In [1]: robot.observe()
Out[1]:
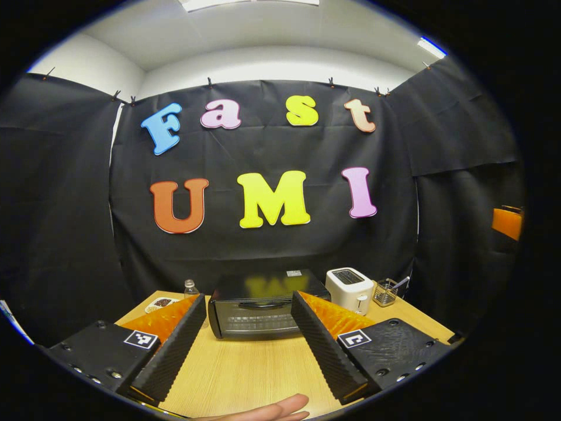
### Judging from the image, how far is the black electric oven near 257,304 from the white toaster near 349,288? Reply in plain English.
Straight-line distance, the black electric oven near 257,304 to the white toaster near 349,288: 29.1 centimetres.

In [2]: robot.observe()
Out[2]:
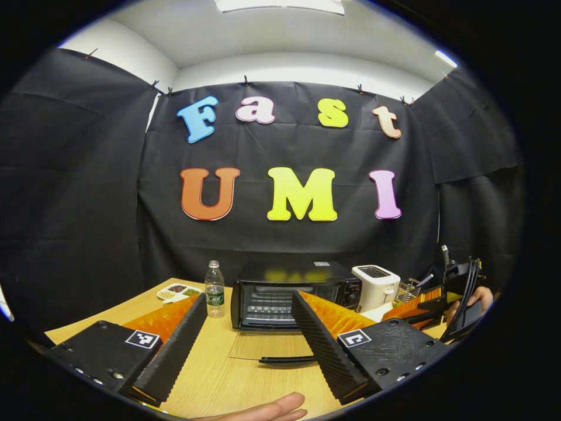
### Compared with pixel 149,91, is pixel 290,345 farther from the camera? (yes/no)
No

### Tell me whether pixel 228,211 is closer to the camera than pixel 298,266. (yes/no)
No

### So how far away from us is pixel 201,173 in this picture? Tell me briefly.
The distance between the lens and pixel 201,173 is 89.5 centimetres.

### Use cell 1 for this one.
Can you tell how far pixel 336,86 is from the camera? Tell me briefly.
The z-distance from the camera to pixel 336,86 is 97.4 centimetres.

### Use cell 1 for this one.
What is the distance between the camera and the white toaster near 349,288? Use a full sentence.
Looking through the camera, the white toaster near 349,288 is about 51.0 centimetres away.

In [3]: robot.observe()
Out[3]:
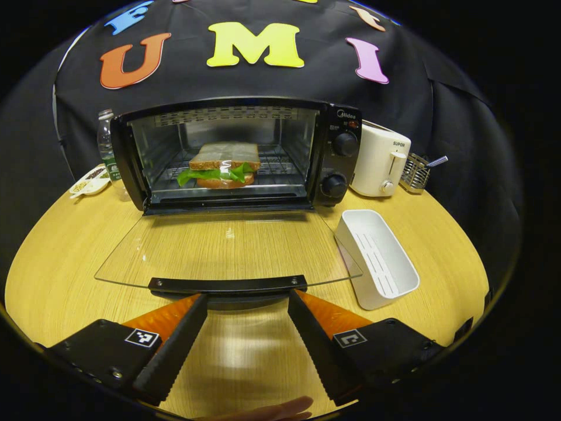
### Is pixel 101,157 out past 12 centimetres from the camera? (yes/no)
Yes

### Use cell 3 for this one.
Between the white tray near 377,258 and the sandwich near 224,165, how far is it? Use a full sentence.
The Euclidean distance from the sandwich near 224,165 to the white tray near 377,258 measures 26.1 centimetres.

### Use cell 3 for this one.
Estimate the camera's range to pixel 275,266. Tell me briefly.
Pixel 275,266 sits 21.8 centimetres from the camera.

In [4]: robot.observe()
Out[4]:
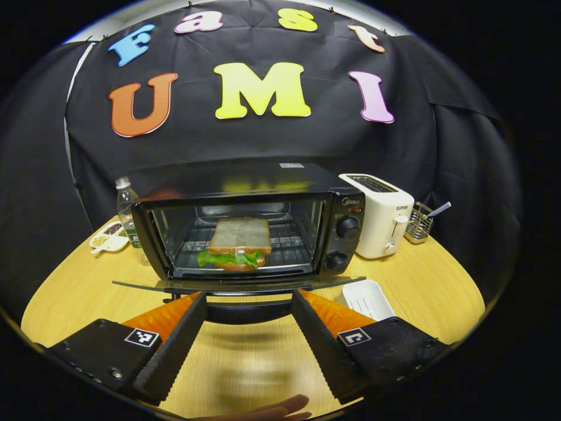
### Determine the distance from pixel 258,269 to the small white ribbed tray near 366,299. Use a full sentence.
The real-world distance between pixel 258,269 and the small white ribbed tray near 366,299 is approximately 19.0 centimetres.

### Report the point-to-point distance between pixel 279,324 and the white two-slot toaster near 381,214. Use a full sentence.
The distance of pixel 279,324 from the white two-slot toaster near 381,214 is about 27.6 centimetres.

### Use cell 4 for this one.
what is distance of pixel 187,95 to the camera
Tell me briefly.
The z-distance from the camera to pixel 187,95 is 50.5 centimetres.

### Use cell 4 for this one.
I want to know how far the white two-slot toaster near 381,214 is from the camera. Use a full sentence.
The white two-slot toaster near 381,214 has a depth from the camera of 31.6 centimetres.

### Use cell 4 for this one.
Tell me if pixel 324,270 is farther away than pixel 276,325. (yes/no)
Yes

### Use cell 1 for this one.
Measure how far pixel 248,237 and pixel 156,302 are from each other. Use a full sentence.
A string stretched from pixel 248,237 to pixel 156,302 would measure 56.4 centimetres.

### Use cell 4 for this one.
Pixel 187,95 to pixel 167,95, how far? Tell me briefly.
Pixel 187,95 and pixel 167,95 are 8.7 centimetres apart.

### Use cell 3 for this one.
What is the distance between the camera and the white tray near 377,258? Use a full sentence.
The white tray near 377,258 is at a depth of 22.9 centimetres.

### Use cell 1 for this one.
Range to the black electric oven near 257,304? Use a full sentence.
The camera's distance to the black electric oven near 257,304 comes out to 40.8 centimetres.

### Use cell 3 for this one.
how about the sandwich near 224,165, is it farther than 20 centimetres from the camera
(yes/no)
Yes

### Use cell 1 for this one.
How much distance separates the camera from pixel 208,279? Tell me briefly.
The depth of pixel 208,279 is 83.1 centimetres.

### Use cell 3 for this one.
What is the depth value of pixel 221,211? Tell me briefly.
The camera's distance to pixel 221,211 comes out to 26.9 centimetres.

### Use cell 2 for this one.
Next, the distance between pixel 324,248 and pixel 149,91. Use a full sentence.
The vector from pixel 324,248 to pixel 149,91 has a length of 150.6 centimetres.

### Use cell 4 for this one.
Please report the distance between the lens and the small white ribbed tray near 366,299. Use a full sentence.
The camera's distance to the small white ribbed tray near 366,299 comes out to 24.9 centimetres.

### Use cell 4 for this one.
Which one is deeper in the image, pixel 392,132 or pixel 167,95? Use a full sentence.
Looking at pixel 167,95 and pixel 392,132, the one further back is pixel 392,132.

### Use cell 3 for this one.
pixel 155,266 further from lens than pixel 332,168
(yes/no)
No

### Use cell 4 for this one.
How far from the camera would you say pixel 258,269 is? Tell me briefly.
From the lens, pixel 258,269 is about 28.7 centimetres away.

